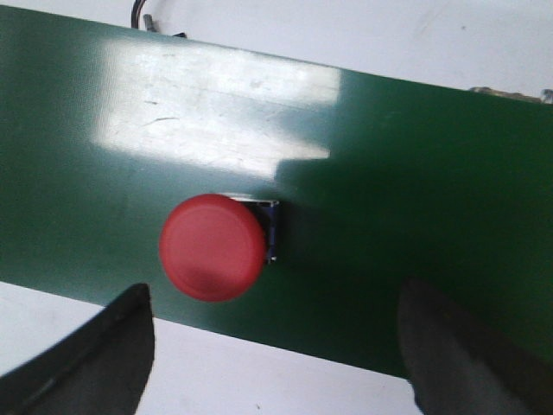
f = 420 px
Forward distance along the approach axis, fingertips to the red button?
=> ~28 mm
The red button right of the gripper? True or false?
=> false
